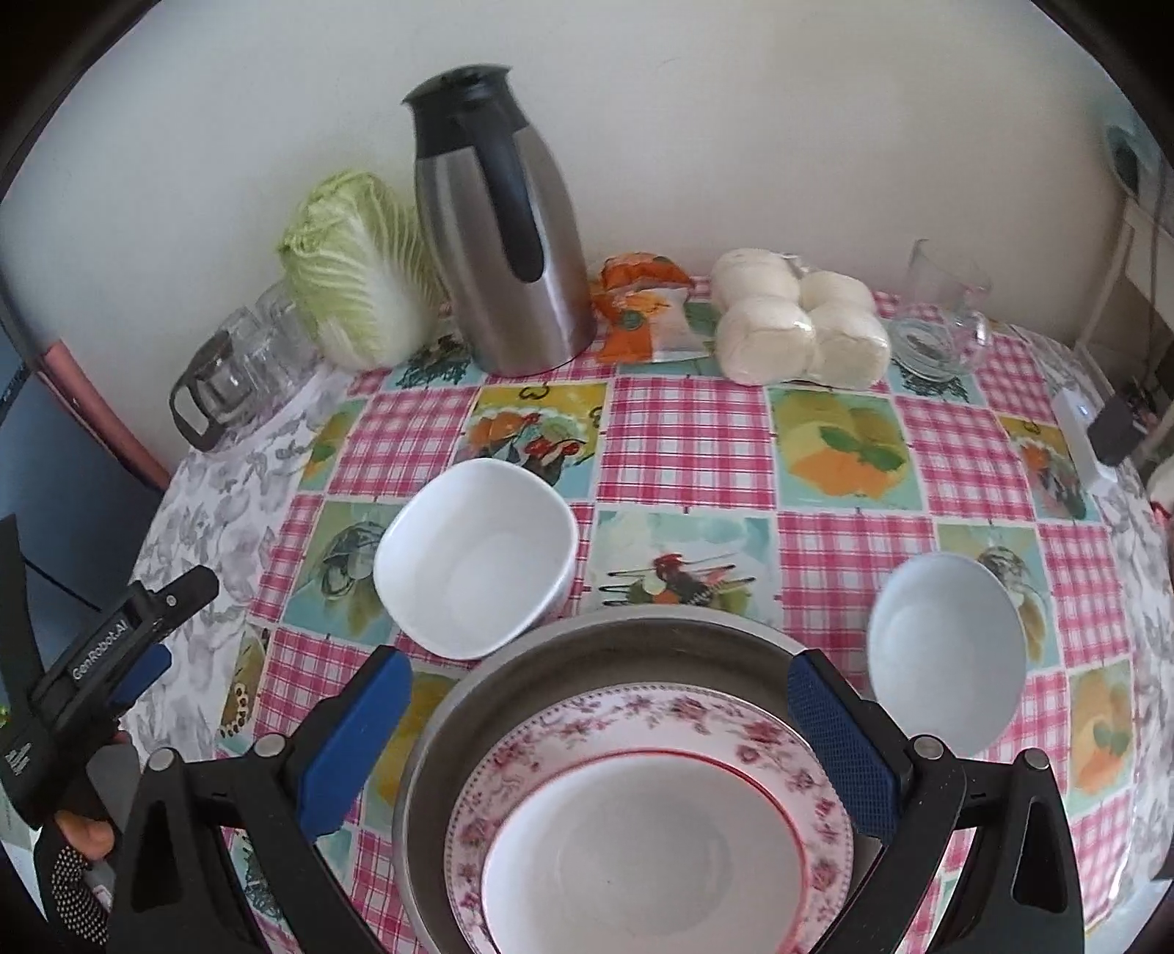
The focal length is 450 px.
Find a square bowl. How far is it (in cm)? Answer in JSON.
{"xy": [475, 558], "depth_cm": 29.6}
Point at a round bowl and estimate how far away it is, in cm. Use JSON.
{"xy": [947, 646], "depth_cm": 19.3}
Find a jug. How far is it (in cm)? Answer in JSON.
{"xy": [506, 227], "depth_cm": 23.1}
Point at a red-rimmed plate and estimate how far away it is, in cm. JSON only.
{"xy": [645, 858], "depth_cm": 17.0}
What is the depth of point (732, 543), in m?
0.279
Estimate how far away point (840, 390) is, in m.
0.331
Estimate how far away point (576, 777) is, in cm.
13.8
